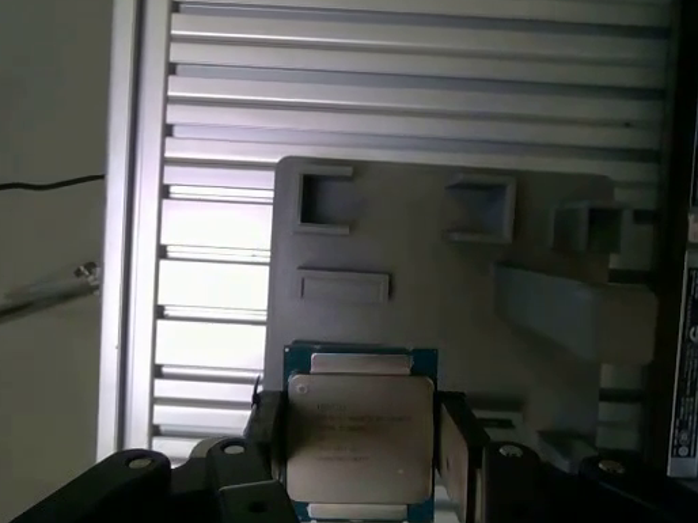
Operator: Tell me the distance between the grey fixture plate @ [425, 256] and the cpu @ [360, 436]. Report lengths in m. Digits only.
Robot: 0.201
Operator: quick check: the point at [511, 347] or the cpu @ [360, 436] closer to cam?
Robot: cpu @ [360, 436]
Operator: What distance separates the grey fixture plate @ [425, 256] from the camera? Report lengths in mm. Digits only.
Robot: 346
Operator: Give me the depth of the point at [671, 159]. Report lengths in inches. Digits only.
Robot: 13.3
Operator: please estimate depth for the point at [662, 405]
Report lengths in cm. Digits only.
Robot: 35.1
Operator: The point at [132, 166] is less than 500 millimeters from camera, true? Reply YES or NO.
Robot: YES
